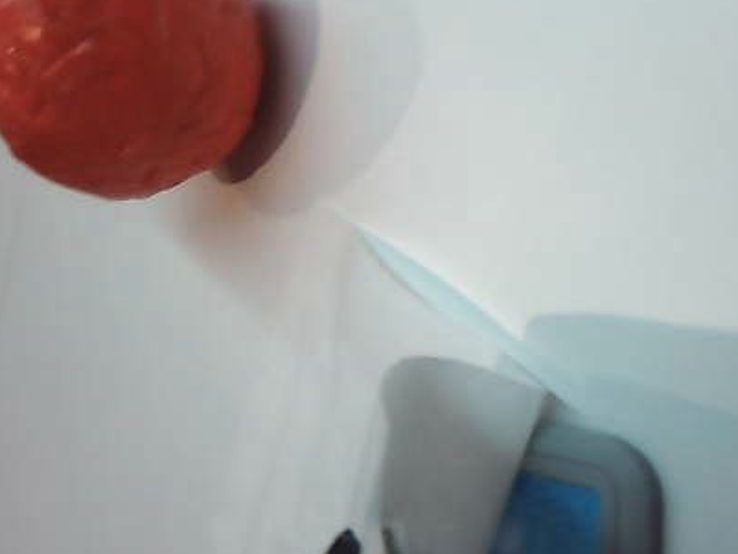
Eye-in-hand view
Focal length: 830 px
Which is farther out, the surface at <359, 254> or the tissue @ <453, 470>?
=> The surface at <359, 254>.
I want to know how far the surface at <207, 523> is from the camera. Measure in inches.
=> 10.1 inches.
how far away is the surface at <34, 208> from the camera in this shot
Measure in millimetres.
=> 389 millimetres.
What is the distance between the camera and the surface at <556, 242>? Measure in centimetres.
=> 15.5 centimetres.
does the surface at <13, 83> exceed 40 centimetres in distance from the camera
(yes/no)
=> No.
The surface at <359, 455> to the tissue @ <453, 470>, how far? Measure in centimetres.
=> 3.9 centimetres.
